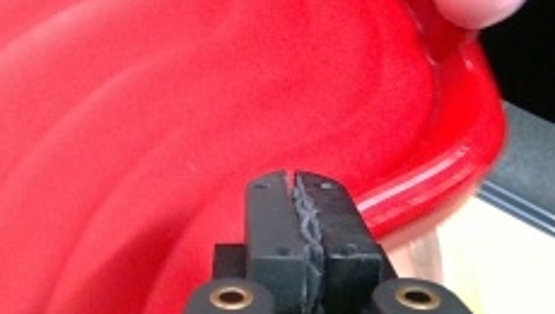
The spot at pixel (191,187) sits 13.7 cm from the camera.
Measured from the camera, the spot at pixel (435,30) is 20.2 cm away.
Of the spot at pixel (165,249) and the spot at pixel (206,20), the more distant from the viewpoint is the spot at pixel (206,20).
